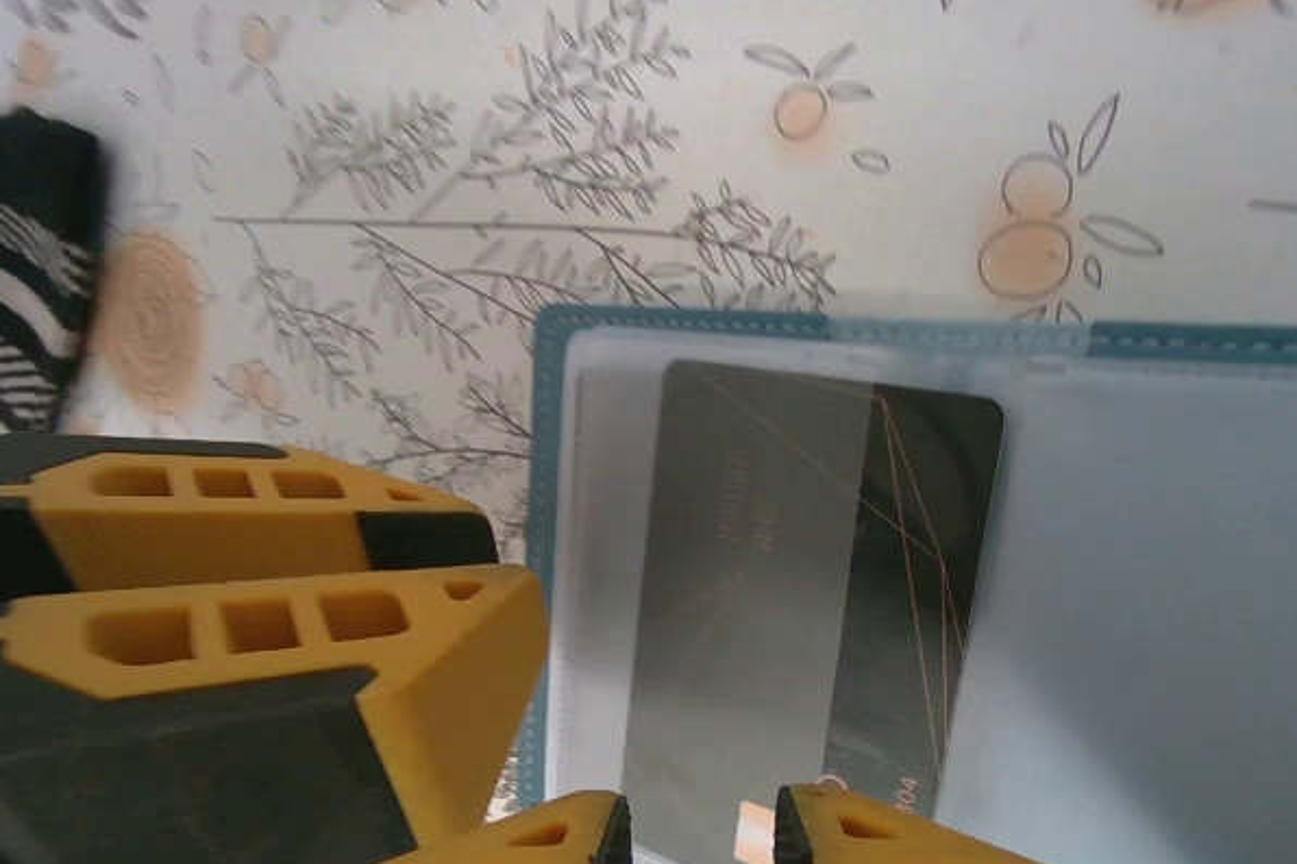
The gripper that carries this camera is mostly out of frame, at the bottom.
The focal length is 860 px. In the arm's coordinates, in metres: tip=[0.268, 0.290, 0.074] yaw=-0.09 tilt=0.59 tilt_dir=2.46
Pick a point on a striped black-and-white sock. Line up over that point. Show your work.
Striped black-and-white sock: at (44, 240)
Where the gripper would land: (874, 676)
Offset right in the picture ≈ -0.220 m
Offset up in the picture ≈ 0.090 m
Picture right, in the arm's axes = (cos(yaw), sin(yaw)) = (cos(-0.09), sin(-0.09)) = (0.996, -0.090)
Picture up, in the arm's axes = (-sin(yaw), cos(yaw)) = (0.090, 0.996)
Move = offset right × picture right + offset up × picture up = -0.220 × (0.996, -0.090) + 0.090 × (0.090, 0.996) = (-0.211, 0.109) m
Target = tip + move = (0.268, 0.290) + (-0.211, 0.109) = (0.057, 0.399) m
Length of the move = √((-0.211)² + 0.109²) = 0.237 m
Lined up before moving (within 0.02 m)? 0.237 ≥ 0.02, so no
